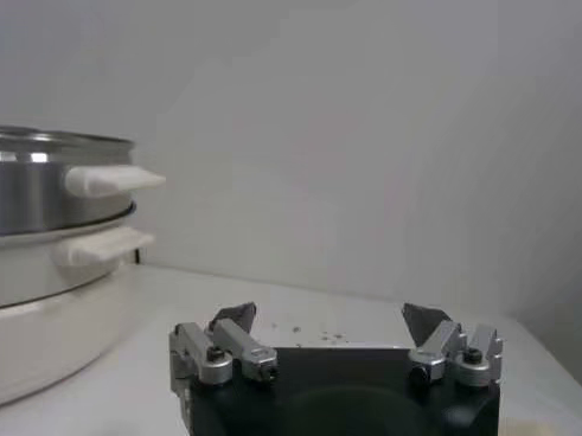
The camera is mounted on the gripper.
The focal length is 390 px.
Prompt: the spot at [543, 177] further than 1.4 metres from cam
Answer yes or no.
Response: No

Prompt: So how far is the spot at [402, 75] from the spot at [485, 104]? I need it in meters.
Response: 0.129

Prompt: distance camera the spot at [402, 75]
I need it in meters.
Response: 0.568

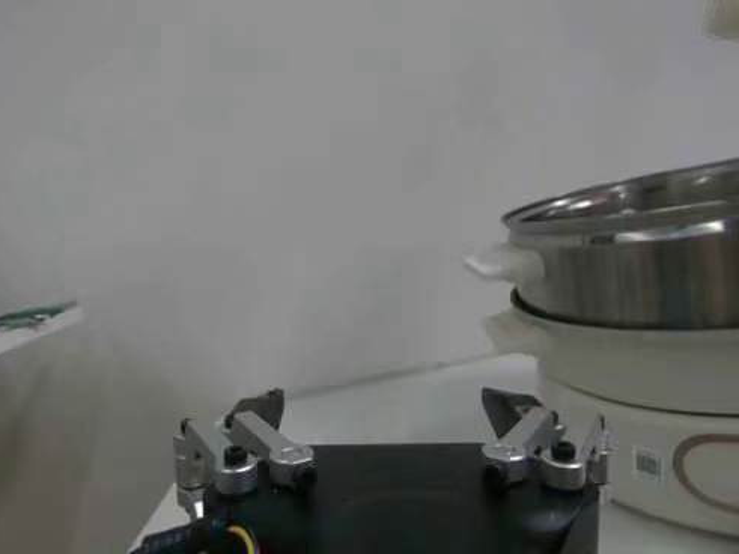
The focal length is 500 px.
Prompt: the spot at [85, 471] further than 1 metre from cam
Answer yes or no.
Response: No

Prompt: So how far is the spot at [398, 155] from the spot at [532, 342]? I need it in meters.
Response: 0.377

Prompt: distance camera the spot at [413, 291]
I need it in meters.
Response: 0.711

